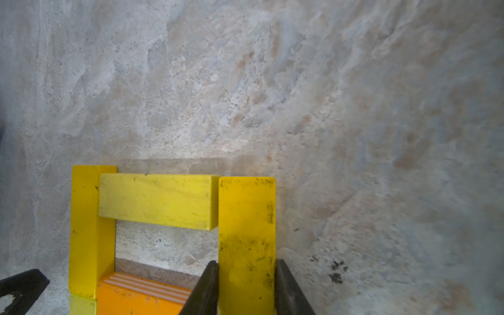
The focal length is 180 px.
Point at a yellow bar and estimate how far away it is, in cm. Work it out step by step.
Pixel: (247, 213)
Edge pixels: (218, 245), (275, 245)
Span in pixels = 275 - 218 = 57 px
Physical span: about 2.8 cm
Depth = focal length * physical span / span in pixels = 180 * 2.8 / 57 = 8.8 cm
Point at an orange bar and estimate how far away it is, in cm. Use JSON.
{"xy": [136, 300], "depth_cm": 11.6}
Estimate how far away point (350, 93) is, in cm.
9.5
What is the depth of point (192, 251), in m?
0.12
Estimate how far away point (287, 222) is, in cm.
10.3
